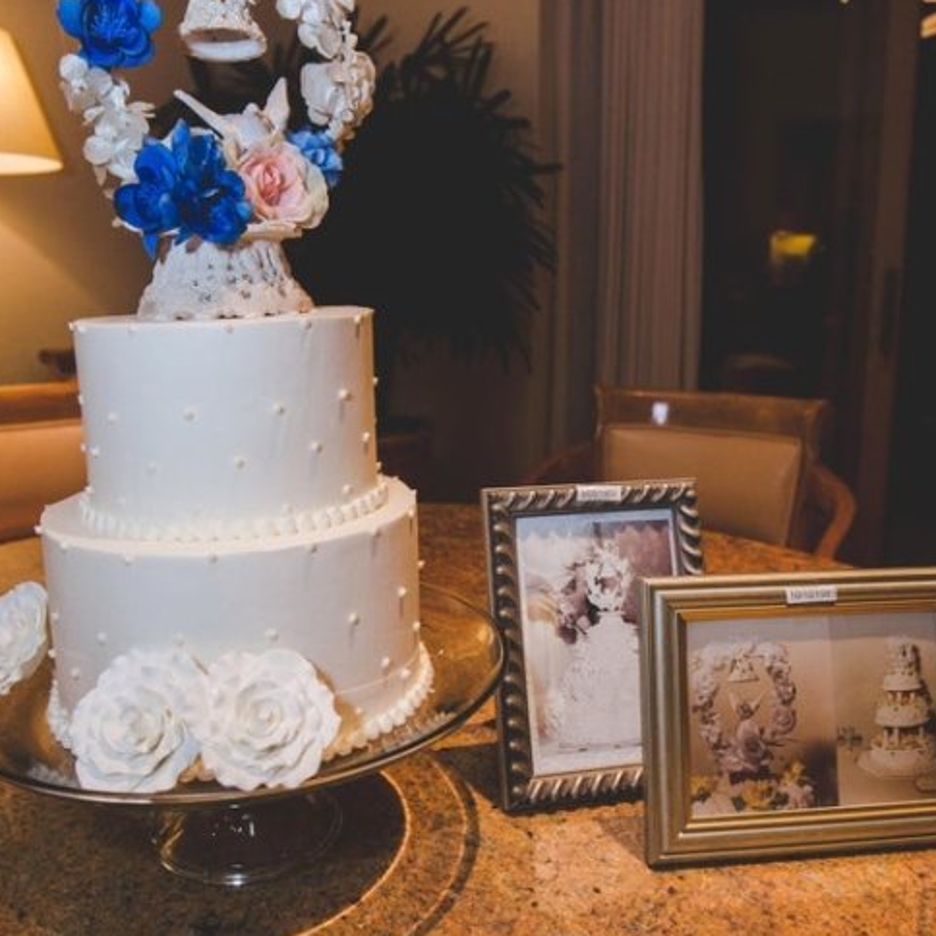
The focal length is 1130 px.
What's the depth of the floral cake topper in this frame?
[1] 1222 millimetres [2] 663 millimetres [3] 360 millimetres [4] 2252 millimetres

2

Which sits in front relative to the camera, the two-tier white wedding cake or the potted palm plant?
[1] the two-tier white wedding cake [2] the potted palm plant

1

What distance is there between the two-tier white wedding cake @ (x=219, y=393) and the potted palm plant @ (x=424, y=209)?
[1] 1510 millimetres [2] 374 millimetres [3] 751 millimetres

1

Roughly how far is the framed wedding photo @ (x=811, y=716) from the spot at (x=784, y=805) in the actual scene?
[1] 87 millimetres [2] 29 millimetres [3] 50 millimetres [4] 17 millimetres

3

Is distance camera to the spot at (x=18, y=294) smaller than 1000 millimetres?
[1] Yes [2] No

2

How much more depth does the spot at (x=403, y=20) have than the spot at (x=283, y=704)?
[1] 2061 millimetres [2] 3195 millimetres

1

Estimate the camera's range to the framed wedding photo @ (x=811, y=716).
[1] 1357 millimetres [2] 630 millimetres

2

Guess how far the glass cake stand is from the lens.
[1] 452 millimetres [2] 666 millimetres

2

